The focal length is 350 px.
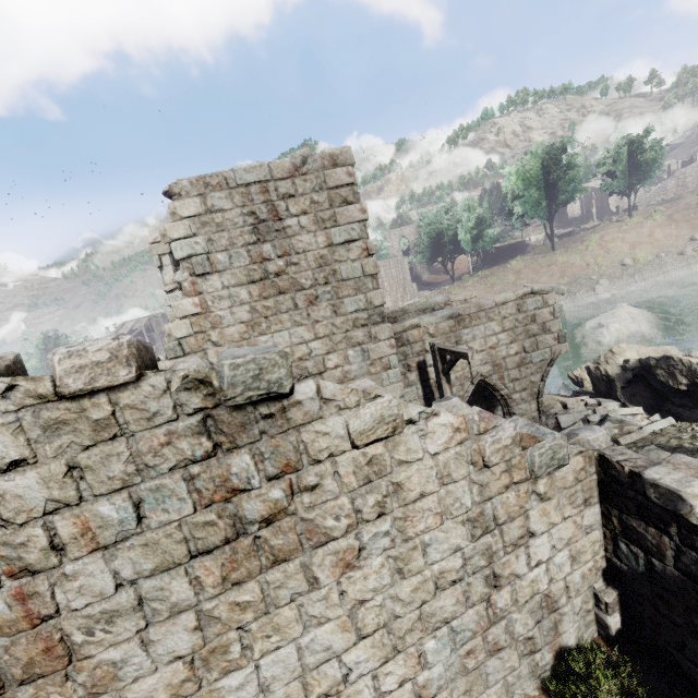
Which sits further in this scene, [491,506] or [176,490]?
[491,506]

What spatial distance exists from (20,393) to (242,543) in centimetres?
245

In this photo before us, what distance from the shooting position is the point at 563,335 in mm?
11156

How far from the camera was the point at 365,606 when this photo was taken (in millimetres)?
4215

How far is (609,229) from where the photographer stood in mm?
41406

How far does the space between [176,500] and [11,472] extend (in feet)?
4.35

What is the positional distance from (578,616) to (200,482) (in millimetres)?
6389

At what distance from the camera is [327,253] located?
8.34m

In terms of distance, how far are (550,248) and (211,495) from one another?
50.8m

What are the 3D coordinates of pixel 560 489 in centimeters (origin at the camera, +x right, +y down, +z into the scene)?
(314, 208, 519)

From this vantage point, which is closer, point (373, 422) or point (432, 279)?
point (373, 422)

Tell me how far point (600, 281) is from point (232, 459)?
4239 centimetres

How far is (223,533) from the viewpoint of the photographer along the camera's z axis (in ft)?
11.7

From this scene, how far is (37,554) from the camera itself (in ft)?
10.1

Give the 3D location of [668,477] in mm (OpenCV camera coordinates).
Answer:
(4106, 1649, 4492)

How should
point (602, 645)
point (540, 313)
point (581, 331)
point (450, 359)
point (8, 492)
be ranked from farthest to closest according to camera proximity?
point (581, 331) → point (540, 313) → point (450, 359) → point (602, 645) → point (8, 492)

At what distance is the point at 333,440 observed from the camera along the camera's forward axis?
12.7ft

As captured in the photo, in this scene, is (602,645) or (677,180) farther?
(677,180)

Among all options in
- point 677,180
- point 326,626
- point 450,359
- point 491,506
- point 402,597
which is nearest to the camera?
point 326,626

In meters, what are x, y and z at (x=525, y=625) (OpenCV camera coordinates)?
(2.63, 4.13, 5.21)

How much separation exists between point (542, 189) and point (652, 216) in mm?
12877

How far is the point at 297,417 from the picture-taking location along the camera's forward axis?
12.2 feet

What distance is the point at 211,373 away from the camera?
338 cm
